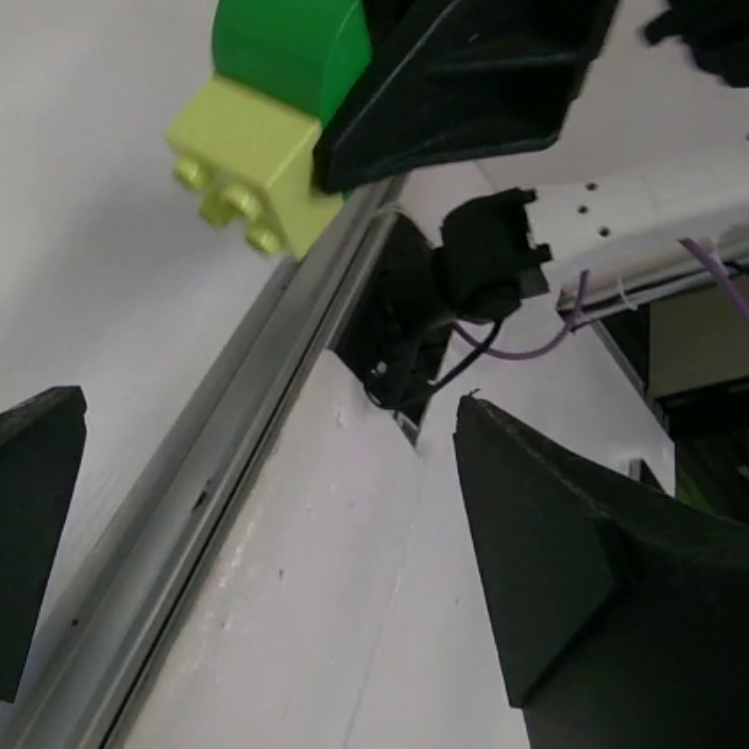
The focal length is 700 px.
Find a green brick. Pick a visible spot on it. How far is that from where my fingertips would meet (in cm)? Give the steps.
Where the fingertips would meet: at (264, 409), depth ≈ 14.9 cm
Green brick: at (290, 41), depth ≈ 14.4 cm
Ahead = object depth − fingertip depth = 14.4 − 14.9 = -0.5 cm
Right of the fingertips ≈ 0.5 cm
Down from the fingertips ≈ -7.7 cm
Straight-line distance = √(ahead² + right² + down²) = √((-0.5)² + 0.5² + (-7.7)²) = 7.7 cm
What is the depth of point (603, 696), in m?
0.08
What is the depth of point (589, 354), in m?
0.90
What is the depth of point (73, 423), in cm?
14.6
